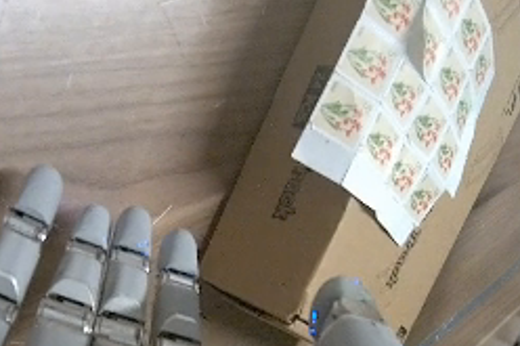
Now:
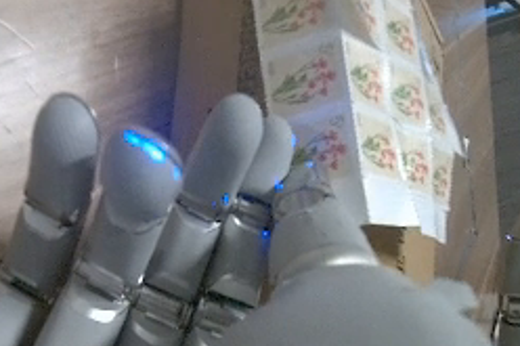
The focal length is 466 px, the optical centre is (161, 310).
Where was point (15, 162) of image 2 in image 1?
[175, 66]
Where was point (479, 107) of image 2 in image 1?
out of view
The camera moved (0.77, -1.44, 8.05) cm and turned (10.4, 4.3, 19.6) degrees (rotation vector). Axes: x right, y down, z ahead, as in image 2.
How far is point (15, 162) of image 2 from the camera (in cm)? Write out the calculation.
Same point in image 1: (175, 66)
Lens distortion: small, but non-square pixels can throw off triangulation
Estimated depth ≈ 14.5 cm
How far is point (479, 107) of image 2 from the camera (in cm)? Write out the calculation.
Same point in image 1: out of view, so can't triangulate
Estimated depth ≈ 72.1 cm
